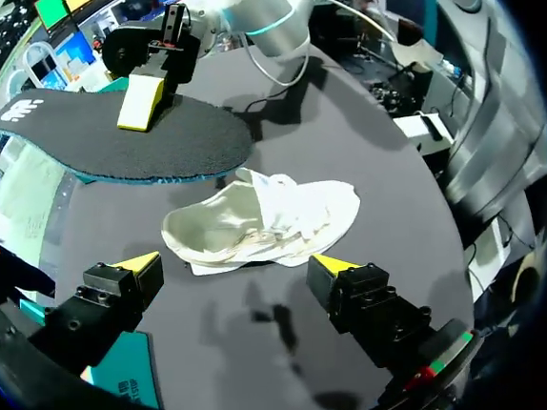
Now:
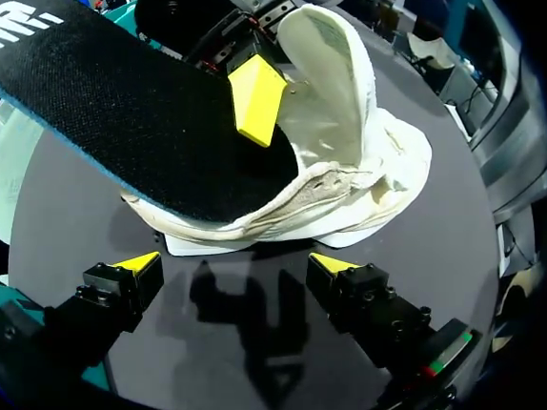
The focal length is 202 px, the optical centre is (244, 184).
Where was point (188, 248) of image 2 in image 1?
[205, 271]
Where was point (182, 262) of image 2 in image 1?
[202, 280]
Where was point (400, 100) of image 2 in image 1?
[356, 146]
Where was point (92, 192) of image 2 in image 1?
[137, 240]
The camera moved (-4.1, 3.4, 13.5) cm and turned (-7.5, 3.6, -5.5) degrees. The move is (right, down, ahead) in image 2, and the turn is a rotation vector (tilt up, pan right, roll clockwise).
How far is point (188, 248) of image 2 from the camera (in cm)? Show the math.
In image 1: (205, 271)
Lens distortion: too large to triangulate
Estimated depth ≈ 16.4 cm
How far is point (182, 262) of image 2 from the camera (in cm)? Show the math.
In image 1: (202, 280)
Lens distortion: too large to triangulate
Estimated depth ≈ 17.3 cm
